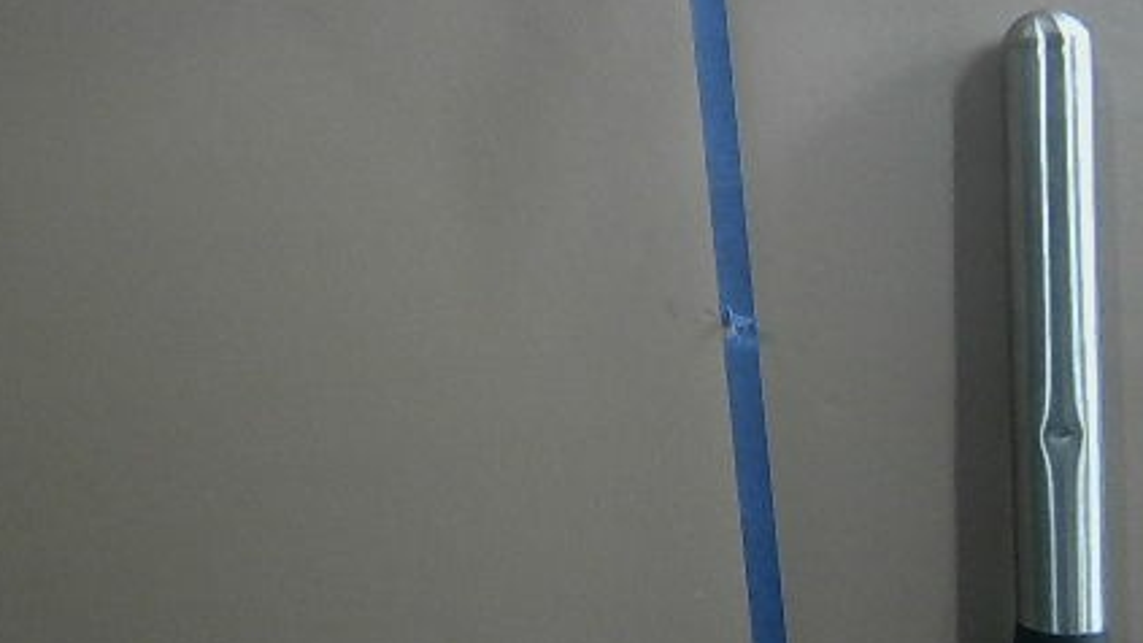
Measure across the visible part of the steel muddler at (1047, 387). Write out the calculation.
Real size ≈ 2.4 cm
Opposite edges: (1015, 387), (1105, 387)
Size in pixels = 1105 - 1015 = 90 px
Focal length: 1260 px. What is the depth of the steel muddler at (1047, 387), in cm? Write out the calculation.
Depth = focal length * real size / size in pixels = 1260 * 2.4 / 90 = 33.6 cm
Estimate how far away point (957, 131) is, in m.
0.361
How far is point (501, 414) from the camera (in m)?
0.353
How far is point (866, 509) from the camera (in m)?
0.362
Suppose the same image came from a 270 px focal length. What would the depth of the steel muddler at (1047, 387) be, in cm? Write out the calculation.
Depth = focal length * real size / size in pixels = 270 * 2.4 / 90 = 7.2 cm
